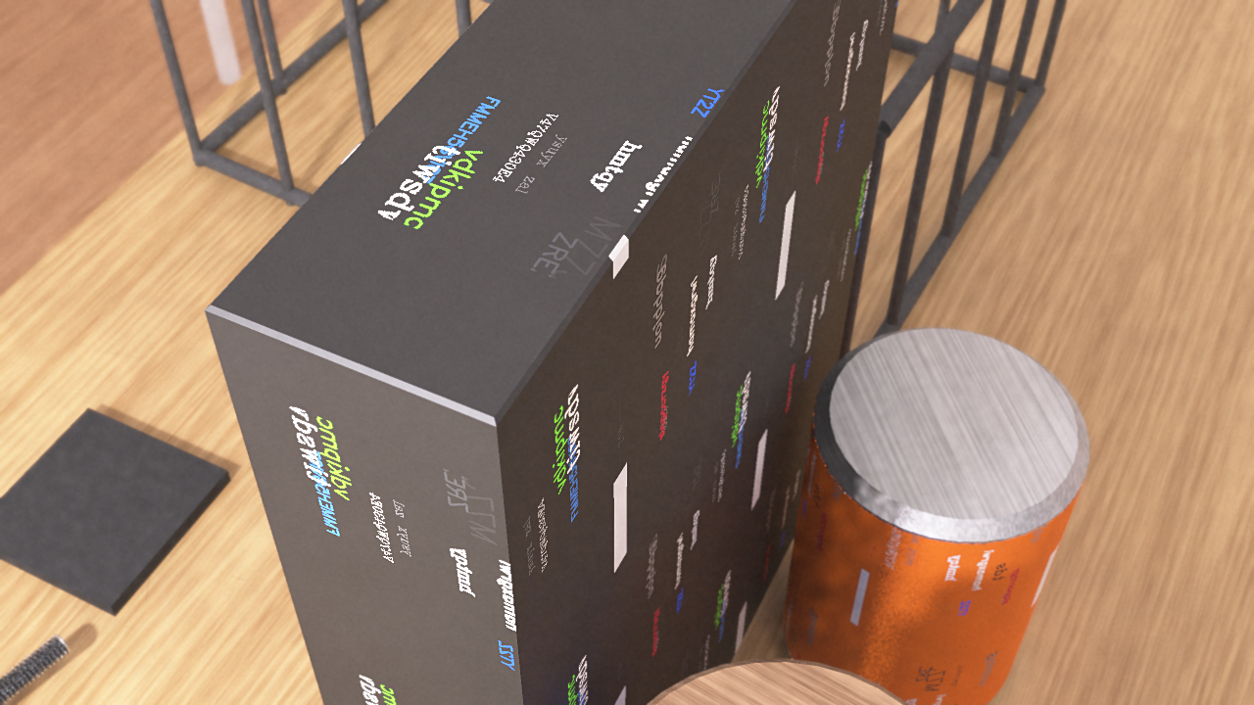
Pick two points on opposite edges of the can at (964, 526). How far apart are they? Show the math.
Actual size ≈ 7.1 cm
Endpoints: (805, 464), (1052, 560)
Size in pixels = √((1052 − 805)² + (560 − 464)²) = 265 px
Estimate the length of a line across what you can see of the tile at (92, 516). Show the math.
Actual size ≈ 6.2 cm
Endpoints: (40, 578), (158, 439)
Size in pixels = √((158 − 40)² + (578 − 439)²) = 182 px
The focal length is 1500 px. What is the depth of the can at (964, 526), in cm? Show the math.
Depth = focal length × actual size / size in pixels = 1500 × 7.1 / 265 = 40.2 cm
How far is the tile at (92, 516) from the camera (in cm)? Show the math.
Depth = focal length × actual size / size in pixels = 1500 × 6.2 / 182 = 51.1 cm
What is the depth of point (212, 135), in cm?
63.4
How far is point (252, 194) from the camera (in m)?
0.622
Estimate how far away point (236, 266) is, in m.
0.594
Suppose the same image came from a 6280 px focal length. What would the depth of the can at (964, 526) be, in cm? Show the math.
Depth = focal length × actual size / size in pixels = 6280 × 7.1 / 265 = 168.3 cm
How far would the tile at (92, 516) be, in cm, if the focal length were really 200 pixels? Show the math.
Depth = focal length × actual size / size in pixels = 200 × 6.2 / 182 = 6.8 cm
